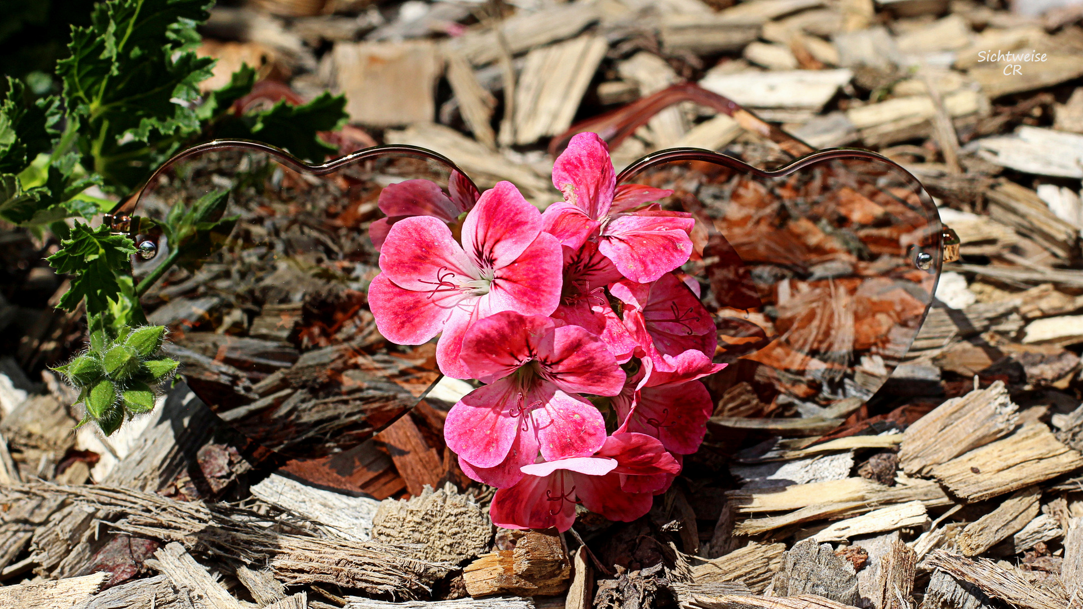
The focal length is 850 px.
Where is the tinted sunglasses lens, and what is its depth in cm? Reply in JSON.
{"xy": [284, 290], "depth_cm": 17.4}
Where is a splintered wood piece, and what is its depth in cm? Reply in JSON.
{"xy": [838, 494], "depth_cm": 13.9}
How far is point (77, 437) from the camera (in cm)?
16.2
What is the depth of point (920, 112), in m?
0.226
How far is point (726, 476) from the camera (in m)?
0.142
